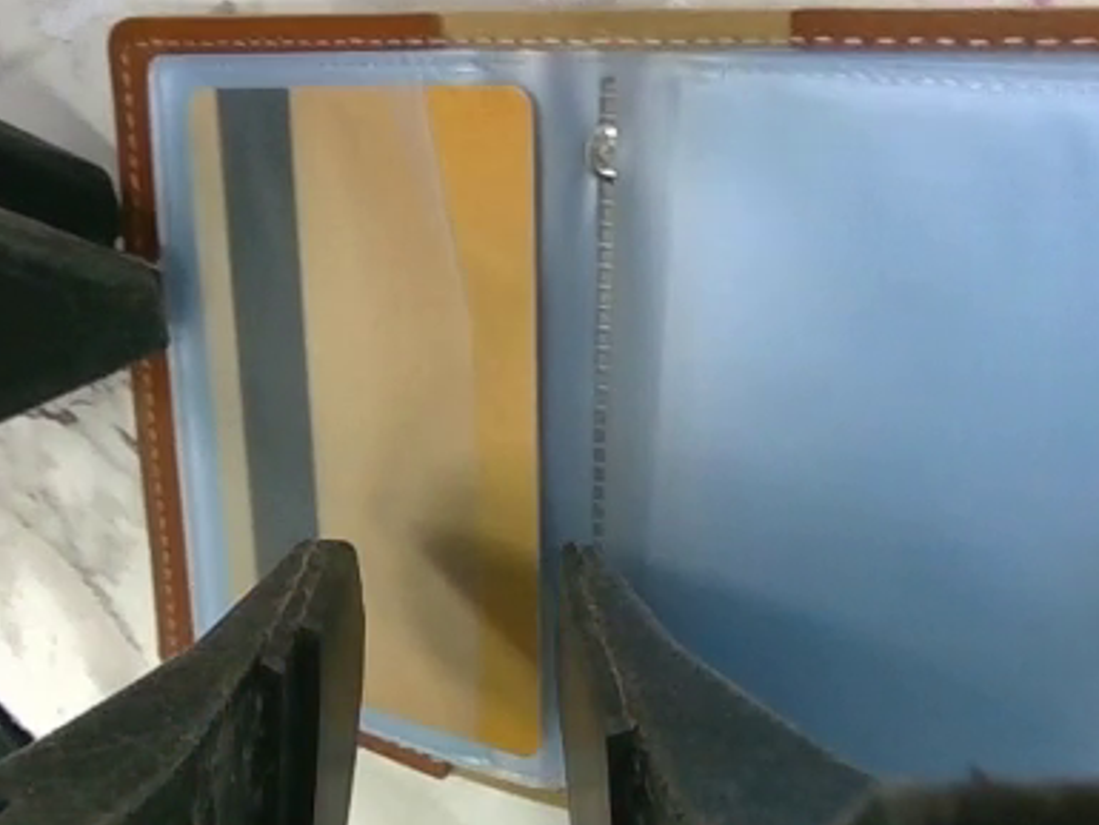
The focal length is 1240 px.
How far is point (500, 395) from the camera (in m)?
0.154
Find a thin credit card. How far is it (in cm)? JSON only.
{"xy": [361, 204], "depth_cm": 15.8}
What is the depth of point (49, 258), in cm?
15.1
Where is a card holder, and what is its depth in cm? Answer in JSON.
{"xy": [974, 298], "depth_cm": 12.3}
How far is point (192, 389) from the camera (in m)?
0.184
